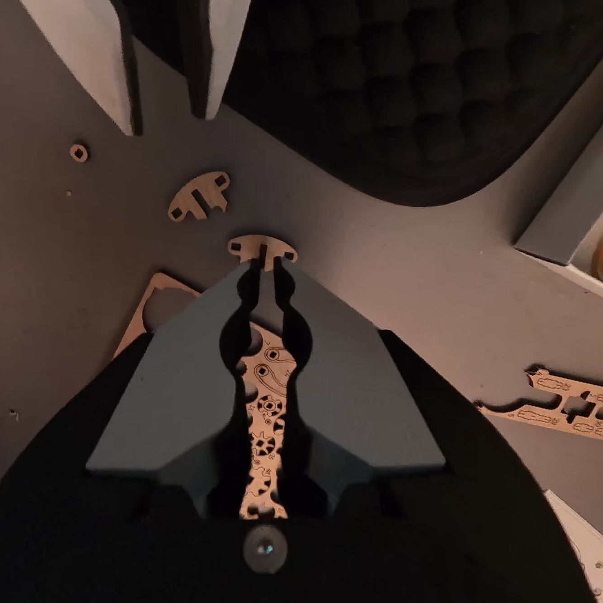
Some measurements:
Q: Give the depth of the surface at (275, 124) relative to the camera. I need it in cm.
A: It's 13.6 cm away.
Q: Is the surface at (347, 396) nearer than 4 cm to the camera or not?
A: No
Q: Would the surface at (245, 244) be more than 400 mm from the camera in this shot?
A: No
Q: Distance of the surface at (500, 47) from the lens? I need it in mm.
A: Around 126 mm.
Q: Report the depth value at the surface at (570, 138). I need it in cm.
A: About 15.5 cm.
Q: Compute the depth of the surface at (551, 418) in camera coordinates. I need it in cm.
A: Its depth is about 19.7 cm.
